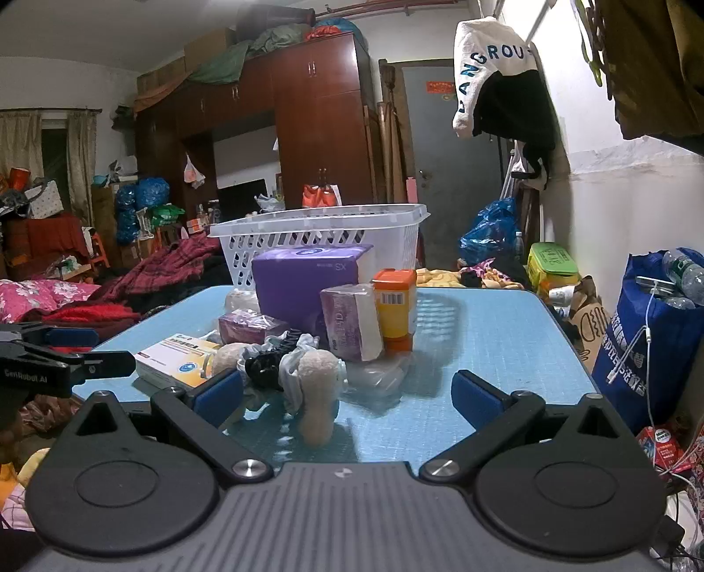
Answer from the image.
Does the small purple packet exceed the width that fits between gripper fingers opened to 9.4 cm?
Nope
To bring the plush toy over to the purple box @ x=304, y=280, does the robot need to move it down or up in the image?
Up
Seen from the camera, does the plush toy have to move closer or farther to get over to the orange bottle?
Farther
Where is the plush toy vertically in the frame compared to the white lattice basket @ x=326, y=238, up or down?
Down
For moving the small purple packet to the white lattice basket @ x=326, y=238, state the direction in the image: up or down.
Up
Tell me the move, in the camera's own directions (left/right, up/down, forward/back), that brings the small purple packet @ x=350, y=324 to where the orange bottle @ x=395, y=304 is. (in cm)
3.7 cm right; 1.6 cm up; 0.9 cm forward
